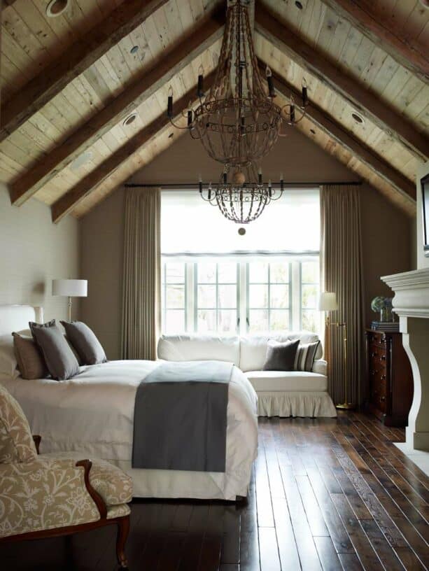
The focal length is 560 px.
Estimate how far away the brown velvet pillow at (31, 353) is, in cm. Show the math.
Edge pixels: (18, 332), (36, 379)
True span ≈ 37.9 cm
Apparent span = √((36 - 18)² + (379 - 332)²) = 50 px
Distance = focal length · true span / apparent span = 560 · 37.9 / 50 = 424.5 cm
